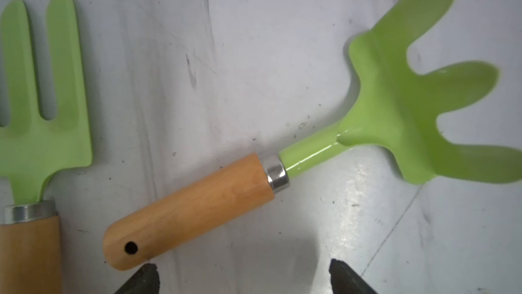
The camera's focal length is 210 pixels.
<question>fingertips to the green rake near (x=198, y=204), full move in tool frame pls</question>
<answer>left: 1.6 centimetres, up: 3.2 centimetres, forward: 0.5 centimetres</answer>
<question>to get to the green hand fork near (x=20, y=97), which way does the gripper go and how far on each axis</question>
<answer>left: 10.6 centimetres, up: 6.6 centimetres, forward: 3.9 centimetres</answer>
